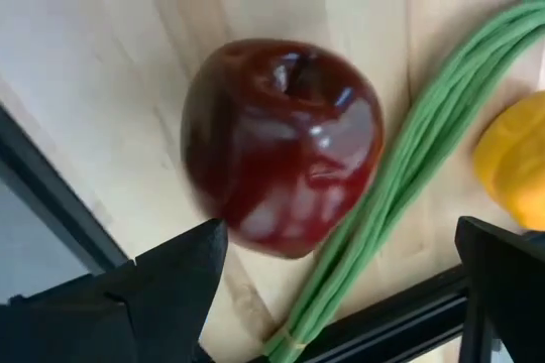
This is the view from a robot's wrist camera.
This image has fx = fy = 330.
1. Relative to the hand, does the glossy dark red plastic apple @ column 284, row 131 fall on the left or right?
Left for the glossy dark red plastic apple @ column 284, row 131.
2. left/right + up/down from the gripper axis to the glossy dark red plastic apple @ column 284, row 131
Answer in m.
The in-plane displacement from the gripper axis to the glossy dark red plastic apple @ column 284, row 131 amounts to 0.021 m to the left and 0.034 m up.
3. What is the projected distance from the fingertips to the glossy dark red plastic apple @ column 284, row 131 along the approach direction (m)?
The glossy dark red plastic apple @ column 284, row 131: 0.006 m.
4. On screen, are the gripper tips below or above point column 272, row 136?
The gripper tips appear below point column 272, row 136 in the photo.
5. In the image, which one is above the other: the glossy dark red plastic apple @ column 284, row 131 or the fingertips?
The glossy dark red plastic apple @ column 284, row 131 appears above the fingertips in the image.
